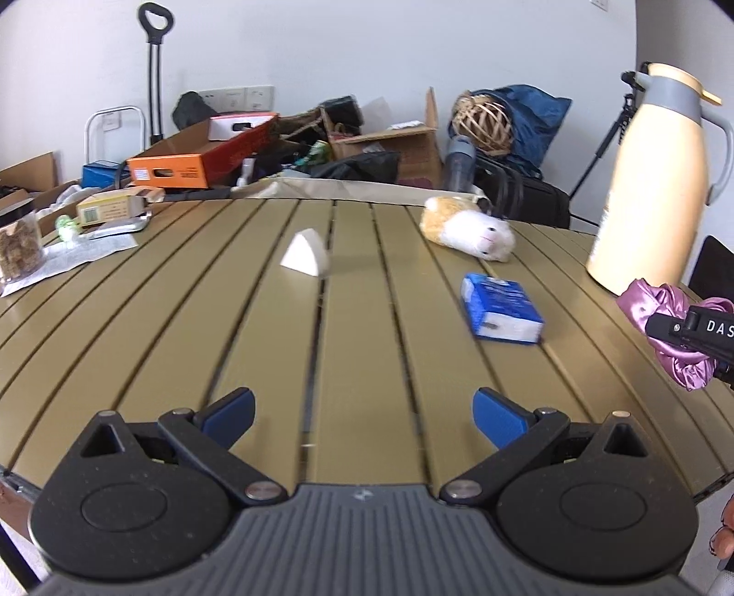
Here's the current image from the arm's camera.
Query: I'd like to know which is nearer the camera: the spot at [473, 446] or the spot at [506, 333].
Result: the spot at [473, 446]
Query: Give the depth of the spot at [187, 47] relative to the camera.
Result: 30.8 in
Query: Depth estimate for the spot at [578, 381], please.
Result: 8.5 in
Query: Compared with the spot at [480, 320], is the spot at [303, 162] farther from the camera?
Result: yep
